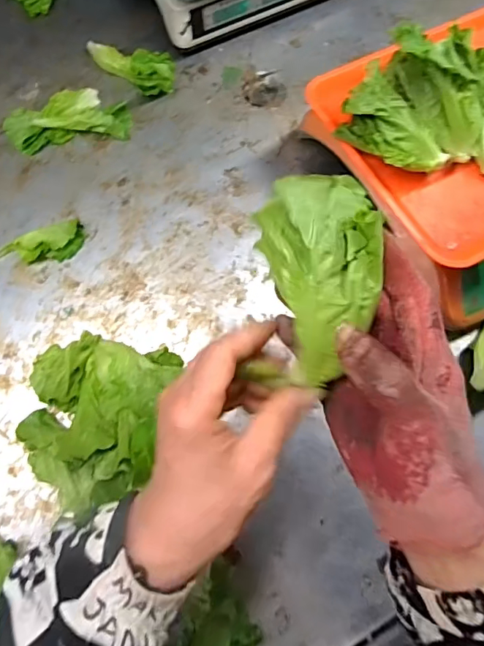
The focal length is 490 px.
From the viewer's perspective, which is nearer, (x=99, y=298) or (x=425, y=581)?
(x=425, y=581)

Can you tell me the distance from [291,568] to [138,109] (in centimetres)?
51.8

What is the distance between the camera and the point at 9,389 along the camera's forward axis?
511mm

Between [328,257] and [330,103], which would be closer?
[328,257]

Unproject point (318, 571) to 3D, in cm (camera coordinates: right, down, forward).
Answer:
(6.0, 20.5, 51.5)

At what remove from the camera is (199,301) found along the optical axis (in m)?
0.554

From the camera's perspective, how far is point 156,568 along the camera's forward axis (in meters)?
0.302

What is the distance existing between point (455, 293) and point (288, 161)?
0.776 ft

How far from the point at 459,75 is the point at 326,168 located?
19.3cm

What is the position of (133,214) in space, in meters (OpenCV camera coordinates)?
(-0.130, -0.131, 0.567)

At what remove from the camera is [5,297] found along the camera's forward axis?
527 mm

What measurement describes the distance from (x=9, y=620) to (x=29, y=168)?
17.74 inches

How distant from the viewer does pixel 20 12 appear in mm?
610

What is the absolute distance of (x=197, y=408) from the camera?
0.293 m

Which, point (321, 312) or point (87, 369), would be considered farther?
point (87, 369)

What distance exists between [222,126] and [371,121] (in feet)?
0.716

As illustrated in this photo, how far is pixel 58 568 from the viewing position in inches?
12.13

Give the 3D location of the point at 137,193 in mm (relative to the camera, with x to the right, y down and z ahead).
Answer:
(-128, -160, 574)

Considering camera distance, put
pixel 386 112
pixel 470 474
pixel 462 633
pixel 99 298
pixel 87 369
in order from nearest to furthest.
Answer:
pixel 470 474
pixel 462 633
pixel 386 112
pixel 87 369
pixel 99 298

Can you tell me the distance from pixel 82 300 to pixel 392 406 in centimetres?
36.5

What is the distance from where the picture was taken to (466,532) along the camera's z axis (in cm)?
28.9

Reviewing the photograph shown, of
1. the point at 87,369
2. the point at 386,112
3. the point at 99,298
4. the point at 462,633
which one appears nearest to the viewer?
the point at 462,633

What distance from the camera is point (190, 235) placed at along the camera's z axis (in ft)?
1.864
